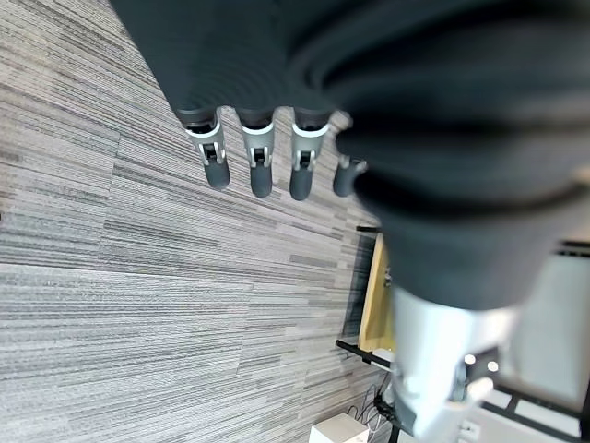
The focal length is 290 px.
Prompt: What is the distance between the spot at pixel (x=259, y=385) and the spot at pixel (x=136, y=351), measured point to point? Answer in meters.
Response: 0.432 meters

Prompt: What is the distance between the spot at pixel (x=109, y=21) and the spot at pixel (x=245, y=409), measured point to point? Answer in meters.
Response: 1.022 meters

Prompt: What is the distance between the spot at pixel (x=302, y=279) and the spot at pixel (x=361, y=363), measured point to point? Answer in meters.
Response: 0.687 meters

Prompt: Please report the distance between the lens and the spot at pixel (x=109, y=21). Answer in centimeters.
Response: It's roughly 51.1 centimeters from the lens.

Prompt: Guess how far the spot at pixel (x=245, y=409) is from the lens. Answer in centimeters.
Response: That's 90.2 centimeters.

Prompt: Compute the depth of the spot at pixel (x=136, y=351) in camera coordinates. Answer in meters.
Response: 0.644 meters from the camera.

